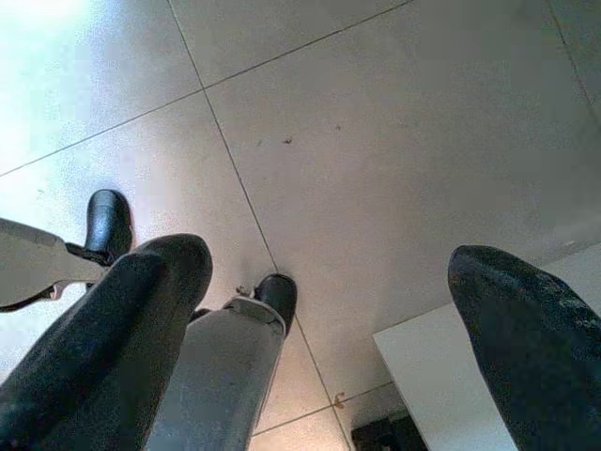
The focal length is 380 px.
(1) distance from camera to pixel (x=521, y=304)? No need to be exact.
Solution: approx. 7cm
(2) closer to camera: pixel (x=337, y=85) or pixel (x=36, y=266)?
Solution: pixel (x=36, y=266)
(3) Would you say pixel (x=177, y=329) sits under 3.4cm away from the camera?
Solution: no
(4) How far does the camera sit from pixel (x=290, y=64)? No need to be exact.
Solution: approx. 62cm
